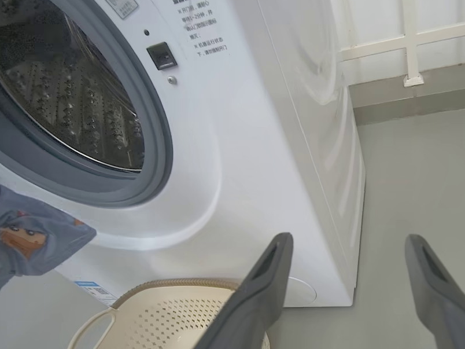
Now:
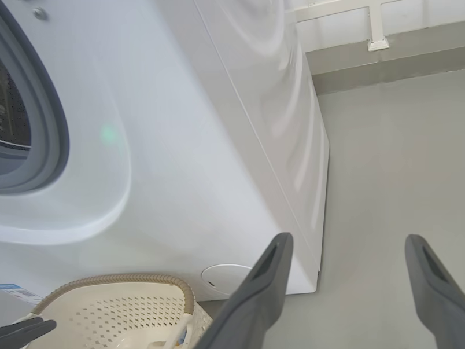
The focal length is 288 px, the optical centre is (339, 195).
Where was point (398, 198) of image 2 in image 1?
[430, 225]
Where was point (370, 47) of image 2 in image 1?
[406, 83]
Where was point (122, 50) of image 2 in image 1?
[231, 107]
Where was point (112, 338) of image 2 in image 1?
[170, 335]
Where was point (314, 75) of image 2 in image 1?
[355, 108]
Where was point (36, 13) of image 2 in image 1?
[169, 79]
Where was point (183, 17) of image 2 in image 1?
[275, 85]
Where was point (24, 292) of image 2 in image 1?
[100, 290]
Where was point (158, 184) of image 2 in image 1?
[237, 205]
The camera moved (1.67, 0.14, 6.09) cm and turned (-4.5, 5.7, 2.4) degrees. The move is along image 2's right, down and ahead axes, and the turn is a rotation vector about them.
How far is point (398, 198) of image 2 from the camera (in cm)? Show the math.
Same point in image 1: (430, 225)
Lens distortion: small
With the camera's turn undone = (430, 225) rotated by (4.5, -5.7, -2.4) degrees = (400, 199)
Shift in x = 400 - 398 = 2 px, too small to triangulate
Estimated depth: about 57.0 cm
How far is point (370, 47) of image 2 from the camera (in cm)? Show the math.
Same point in image 1: (406, 83)
Lens distortion: small
With the camera's turn undone = (406, 83) rotated by (4.5, -5.7, -2.4) degrees = (373, 56)
Shift in y = 56 - 47 = 9 px, too small to triangulate
Estimated depth: about 95.0 cm
